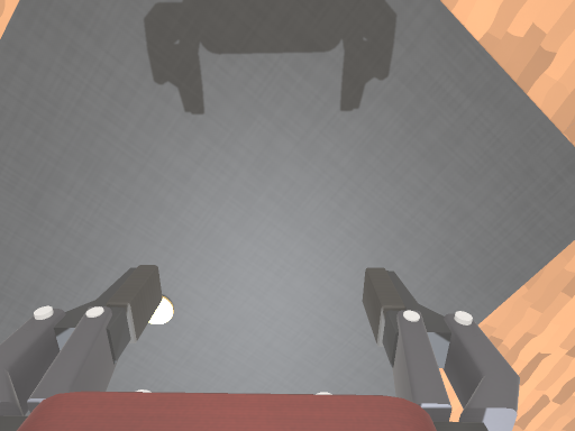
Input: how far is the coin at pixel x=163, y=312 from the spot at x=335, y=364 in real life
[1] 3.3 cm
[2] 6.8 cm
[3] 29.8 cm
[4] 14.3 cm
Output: [4] 14.3 cm
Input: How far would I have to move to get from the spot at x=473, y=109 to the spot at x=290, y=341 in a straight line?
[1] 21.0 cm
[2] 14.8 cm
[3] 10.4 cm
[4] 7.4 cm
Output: [1] 21.0 cm
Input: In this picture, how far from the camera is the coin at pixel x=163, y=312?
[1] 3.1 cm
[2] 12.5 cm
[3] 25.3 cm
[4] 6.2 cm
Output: [3] 25.3 cm
